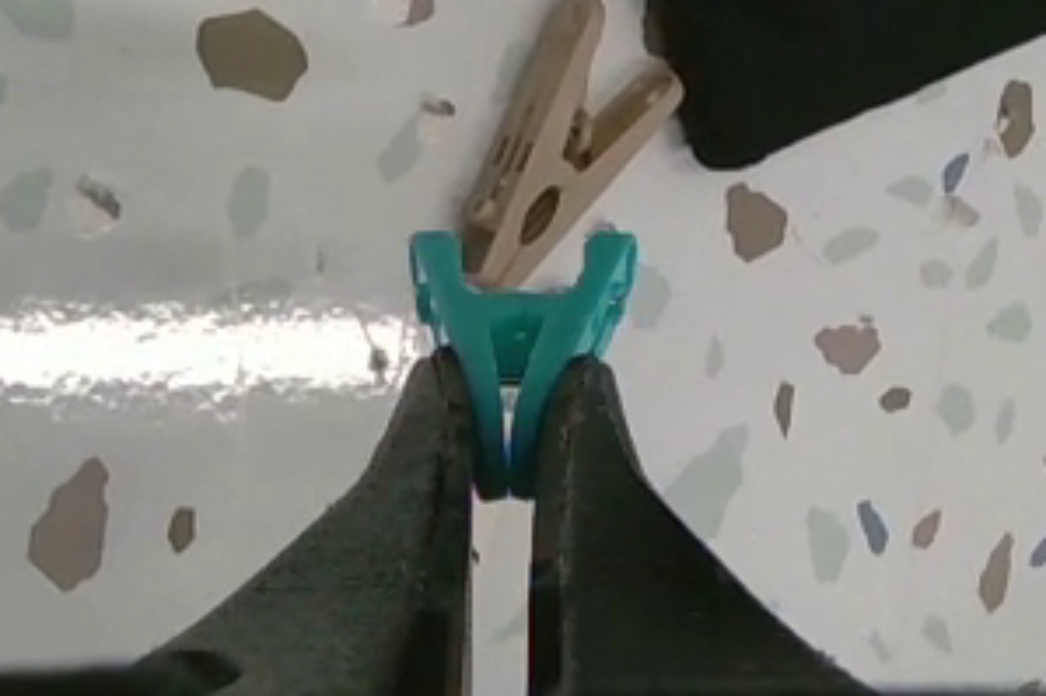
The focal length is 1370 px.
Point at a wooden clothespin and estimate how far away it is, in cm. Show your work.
Position in the image: (557, 155)
Opposite edges: (511, 100), (622, 166)
Span in pixels = sqrt((622 - 511)^2 + (166 - 100)^2) = 129 px
True span ≈ 2.4 cm
Depth = focal length * true span / span in pixels = 1370 * 2.4 / 129 = 25.5 cm
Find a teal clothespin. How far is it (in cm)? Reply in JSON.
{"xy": [519, 341], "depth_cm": 15.4}
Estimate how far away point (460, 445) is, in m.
0.116
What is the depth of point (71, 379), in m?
0.212
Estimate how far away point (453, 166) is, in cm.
24.7
